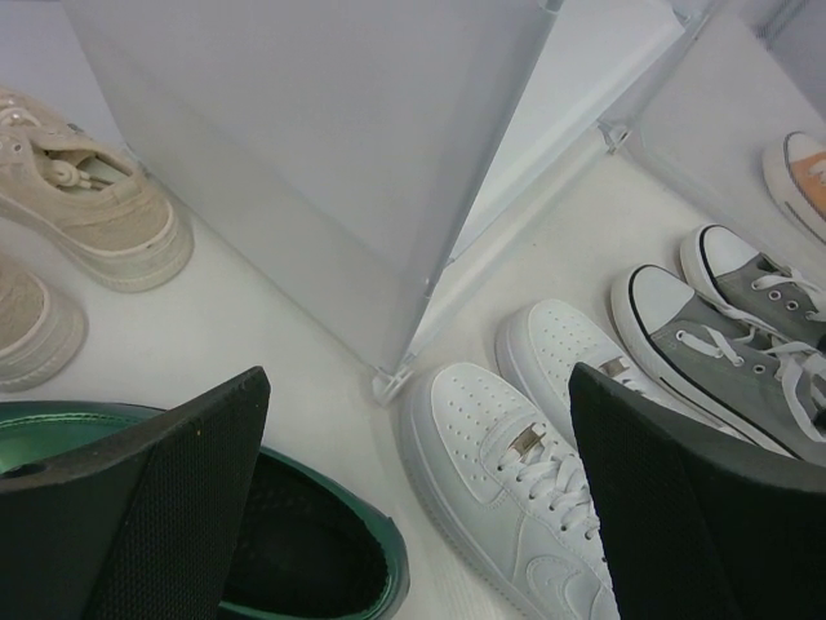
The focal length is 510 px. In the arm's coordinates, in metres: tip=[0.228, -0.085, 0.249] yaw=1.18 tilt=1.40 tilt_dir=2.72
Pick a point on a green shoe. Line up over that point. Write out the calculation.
Green shoe: at (319, 554)
Spot straight below the gripper: (355, 504)
Offset right in the image ~ -0.022 m
Offset up in the image ~ -0.035 m
Image right, in the arm's axes = (cos(yaw), sin(yaw)) = (cos(1.18), sin(1.18)) = (0.381, 0.925)
Image up, in the arm's axes = (-sin(yaw), cos(yaw)) = (-0.925, 0.381)
Move = offset right * image right + offset up * image up = -0.022 * (0.381, 0.925) + (-0.035) * (-0.925, 0.381) = (0.024, -0.034) m
New position = tip + move = (0.228, -0.085) + (0.024, -0.034) = (0.252, -0.119) m
Distance to move = sqrt(0.024**2 + (-0.034)**2) = 0.042 m
Lined up already (within 0.02 m)? 0.042 >= 0.02, so no
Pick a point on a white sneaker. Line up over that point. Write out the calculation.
White sneaker: at (497, 478)
Spot straight below the gripper: (355, 504)
Offset right in the image ~ 0.085 m
Offset up in the image ~ 0.008 m
Image right, in the arm's axes = (cos(yaw), sin(yaw)) = (cos(1.18), sin(1.18)) = (0.381, 0.925)
Image up, in the arm's axes = (-sin(yaw), cos(yaw)) = (-0.925, 0.381)
Move = offset right * image right + offset up * image up = 0.085 * (0.381, 0.925) + 0.008 * (-0.925, 0.381) = (0.025, 0.082) m
New position = tip + move = (0.228, -0.085) + (0.025, 0.082) = (0.253, -0.003) m
Distance to move = sqrt(0.025**2 + 0.082**2) = 0.086 m
Lined up already (within 0.02 m)? 0.086 >= 0.02, so no
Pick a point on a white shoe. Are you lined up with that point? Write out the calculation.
White shoe: at (549, 336)
Spot straight below the gripper: (355, 504)
Offset right in the image ~ 0.138 m
Offset up in the image ~ 0.117 m
Image right, in the arm's axes = (cos(yaw), sin(yaw)) = (cos(1.18), sin(1.18)) = (0.381, 0.925)
Image up, in the arm's axes = (-sin(yaw), cos(yaw)) = (-0.925, 0.381)
Move = offset right * image right + offset up * image up = 0.138 * (0.381, 0.925) + 0.117 * (-0.925, 0.381) = (-0.056, 0.172) m
New position = tip + move = (0.228, -0.085) + (-0.056, 0.172) = (0.172, 0.087) m
Distance to move = sqrt((-0.056)**2 + 0.172**2) = 0.181 m
Lined up (within 0.02 m)? 0.181 >= 0.02, so no
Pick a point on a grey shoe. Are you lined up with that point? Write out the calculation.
Grey shoe: at (758, 381)
Spot straight below the gripper: (355, 504)
Offset right in the image ~ 0.316 m
Offset up in the image ~ 0.091 m
Image right, in the arm's axes = (cos(yaw), sin(yaw)) = (cos(1.18), sin(1.18)) = (0.381, 0.925)
Image up, in the arm's axes = (-sin(yaw), cos(yaw)) = (-0.925, 0.381)
Move = offset right * image right + offset up * image up = 0.316 * (0.381, 0.925) + 0.091 * (-0.925, 0.381) = (0.036, 0.327) m
New position = tip + move = (0.228, -0.085) + (0.036, 0.327) = (0.264, 0.242) m
Distance to move = sqrt(0.036**2 + 0.327**2) = 0.329 m
Lined up (within 0.02 m)? 0.329 >= 0.02, so no
